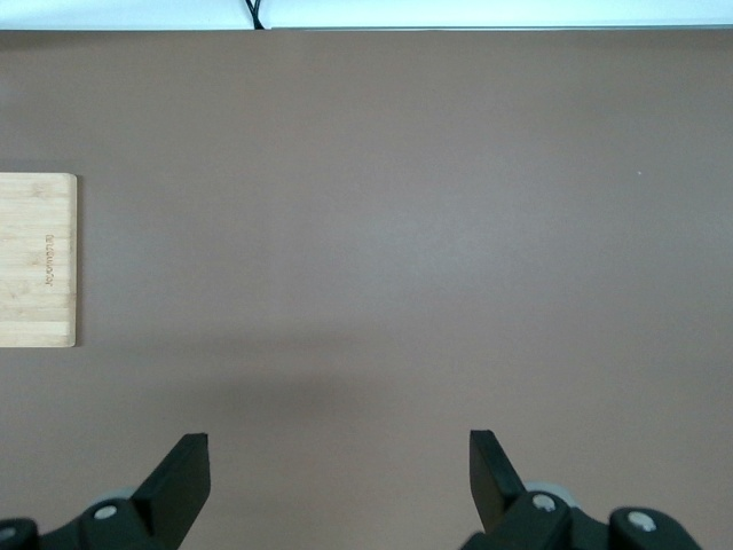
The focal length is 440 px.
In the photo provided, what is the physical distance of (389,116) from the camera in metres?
0.615

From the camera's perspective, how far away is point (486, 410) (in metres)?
0.617

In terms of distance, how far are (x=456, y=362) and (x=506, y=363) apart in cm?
7.0

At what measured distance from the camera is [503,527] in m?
0.098

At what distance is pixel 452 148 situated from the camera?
0.615 m

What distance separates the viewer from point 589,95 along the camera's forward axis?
0.615 m

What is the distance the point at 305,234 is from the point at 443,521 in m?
0.447

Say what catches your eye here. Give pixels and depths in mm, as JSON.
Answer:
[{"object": "rectangular wooden cutting board", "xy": [37, 257], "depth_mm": 596}]

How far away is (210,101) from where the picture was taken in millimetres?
615

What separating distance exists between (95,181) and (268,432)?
0.426m

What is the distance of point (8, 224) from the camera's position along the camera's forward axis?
0.595 meters

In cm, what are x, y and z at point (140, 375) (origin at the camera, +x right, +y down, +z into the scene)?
(-32.0, 13.7, 61.5)

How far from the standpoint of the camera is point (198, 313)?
0.615 m

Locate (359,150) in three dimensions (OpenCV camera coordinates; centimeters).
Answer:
(-1.4, -17.5, 61.5)

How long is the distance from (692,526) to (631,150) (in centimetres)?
53.4
